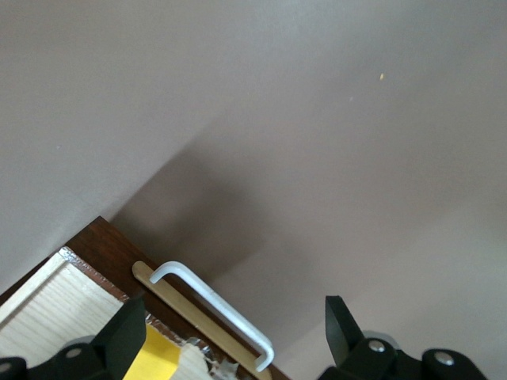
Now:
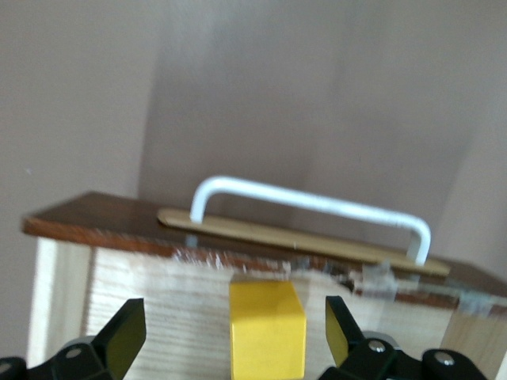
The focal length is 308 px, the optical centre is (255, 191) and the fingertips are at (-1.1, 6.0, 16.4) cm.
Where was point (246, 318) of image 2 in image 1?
[144, 351]
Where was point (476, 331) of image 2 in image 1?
out of view
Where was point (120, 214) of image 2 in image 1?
[111, 254]
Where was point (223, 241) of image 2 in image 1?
[159, 306]
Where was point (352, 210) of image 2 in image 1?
[240, 325]
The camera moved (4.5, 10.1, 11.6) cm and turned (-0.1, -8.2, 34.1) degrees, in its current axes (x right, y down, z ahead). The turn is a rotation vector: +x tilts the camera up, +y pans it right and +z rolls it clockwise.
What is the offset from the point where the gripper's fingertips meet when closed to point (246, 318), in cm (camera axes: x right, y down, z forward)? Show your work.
Match in image 1: (144, 351)
Lens distortion: too large to triangulate
Depth ≈ 19.6 cm
Right of the camera = (x - centre x) · depth / focal length = (246 - 255) · 19.6 / 308 = -0.6 cm
Down from the camera = (y - centre y) · depth / focal length = (318 - 191) · 19.6 / 308 = 8.1 cm
From the fingertips = (right, down, depth) - fingertips = (-0.6, 8.1, 19.6) - (-1.1, 6.0, 16.4) = (0.5, 2.1, 3.2) cm
Is that point where the fingertips would close? no
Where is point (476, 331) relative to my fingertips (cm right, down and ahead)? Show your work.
Match in image 1: out of view, so can't triangulate
Depth ≈ 24.1 cm
Right of the camera ≈ 17.5 cm
Down from the camera ≈ 11.1 cm
From the fingertips = (right, down, depth) - fingertips = (17.5, 11.1, 24.1) - (-1.1, 6.0, 16.4) = (18.6, 5.1, 7.7) cm
Is that point where the fingertips would close? no
